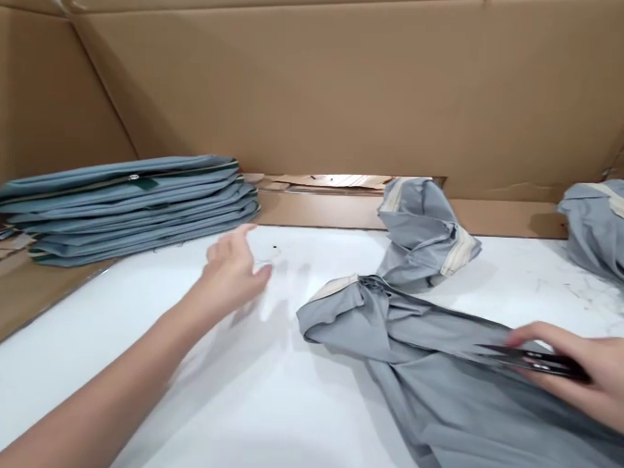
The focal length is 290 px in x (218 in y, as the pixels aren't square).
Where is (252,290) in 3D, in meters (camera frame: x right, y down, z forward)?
(-0.057, 0.074, 0.309)

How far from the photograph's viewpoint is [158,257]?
51.8 cm

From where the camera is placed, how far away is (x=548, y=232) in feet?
1.508

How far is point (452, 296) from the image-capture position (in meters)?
0.366

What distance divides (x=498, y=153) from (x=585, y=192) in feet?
0.570

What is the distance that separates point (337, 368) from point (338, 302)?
0.267 feet

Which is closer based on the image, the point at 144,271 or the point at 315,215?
the point at 144,271

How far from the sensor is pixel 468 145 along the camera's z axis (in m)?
0.514

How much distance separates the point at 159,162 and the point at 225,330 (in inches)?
14.49

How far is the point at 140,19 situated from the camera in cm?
51.8

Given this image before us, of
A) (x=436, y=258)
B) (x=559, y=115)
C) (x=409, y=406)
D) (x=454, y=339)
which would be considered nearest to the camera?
(x=409, y=406)

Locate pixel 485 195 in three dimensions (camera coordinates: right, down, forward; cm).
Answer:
(37.2, -10.9, 56.9)

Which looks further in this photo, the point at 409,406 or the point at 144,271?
the point at 144,271

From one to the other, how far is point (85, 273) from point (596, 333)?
0.671 metres

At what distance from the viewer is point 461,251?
32.7cm

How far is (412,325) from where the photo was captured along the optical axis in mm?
284

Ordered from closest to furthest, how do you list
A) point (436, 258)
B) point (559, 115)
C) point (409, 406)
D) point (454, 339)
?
point (409, 406), point (454, 339), point (436, 258), point (559, 115)

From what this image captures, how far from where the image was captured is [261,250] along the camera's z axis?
502 millimetres

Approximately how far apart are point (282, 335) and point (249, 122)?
1.917ft

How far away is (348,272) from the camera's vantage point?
0.425 meters

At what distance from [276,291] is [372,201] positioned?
34.1 centimetres

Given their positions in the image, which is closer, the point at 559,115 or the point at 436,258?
the point at 436,258

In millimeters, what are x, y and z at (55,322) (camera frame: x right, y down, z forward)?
(-306, 140, 409)
